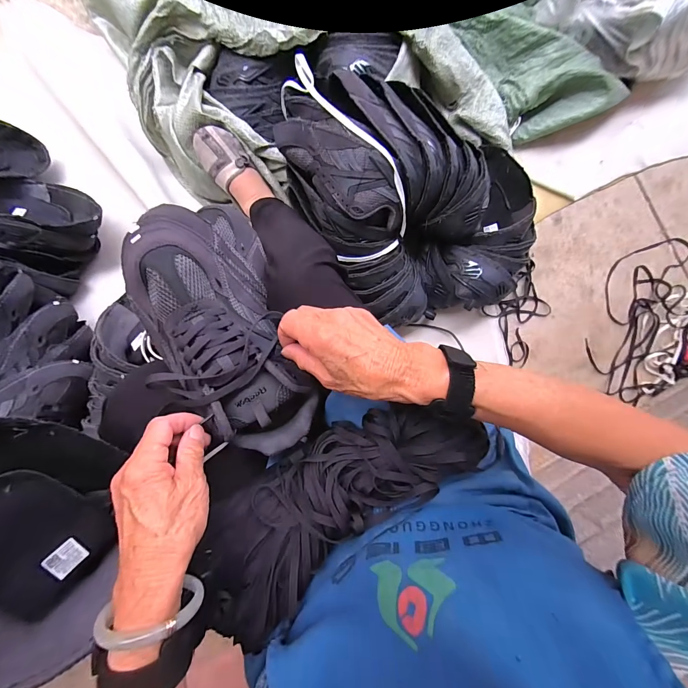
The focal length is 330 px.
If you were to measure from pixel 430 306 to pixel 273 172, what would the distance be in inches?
16.56

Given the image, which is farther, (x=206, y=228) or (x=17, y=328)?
(x=17, y=328)

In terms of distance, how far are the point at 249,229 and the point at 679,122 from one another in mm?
1178

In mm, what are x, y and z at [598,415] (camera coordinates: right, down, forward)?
(190, 53, 244)

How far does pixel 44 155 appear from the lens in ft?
2.19

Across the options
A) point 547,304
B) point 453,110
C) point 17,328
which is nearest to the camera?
point 17,328

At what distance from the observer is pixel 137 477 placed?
236 millimetres

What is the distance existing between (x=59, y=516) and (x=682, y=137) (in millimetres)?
1467

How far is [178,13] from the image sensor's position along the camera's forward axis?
60.0 centimetres

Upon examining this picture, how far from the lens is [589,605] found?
0.20m

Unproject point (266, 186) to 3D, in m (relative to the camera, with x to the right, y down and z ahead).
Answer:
(-0.150, -0.305, 0.635)

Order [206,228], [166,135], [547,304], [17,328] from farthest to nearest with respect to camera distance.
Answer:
[547,304]
[166,135]
[17,328]
[206,228]

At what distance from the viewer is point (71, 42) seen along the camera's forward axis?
71.9cm

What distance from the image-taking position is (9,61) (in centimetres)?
68.0

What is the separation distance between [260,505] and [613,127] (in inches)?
46.51

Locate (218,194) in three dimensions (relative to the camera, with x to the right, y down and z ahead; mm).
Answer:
(-256, -306, 669)

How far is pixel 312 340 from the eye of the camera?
0.26 metres

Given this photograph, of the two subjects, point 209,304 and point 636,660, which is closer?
point 636,660

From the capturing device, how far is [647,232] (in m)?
0.86

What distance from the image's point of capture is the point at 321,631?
24.3 cm

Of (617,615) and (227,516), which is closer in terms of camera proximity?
(617,615)

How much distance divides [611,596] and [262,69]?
2.742ft

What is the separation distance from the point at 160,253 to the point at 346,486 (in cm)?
28.1
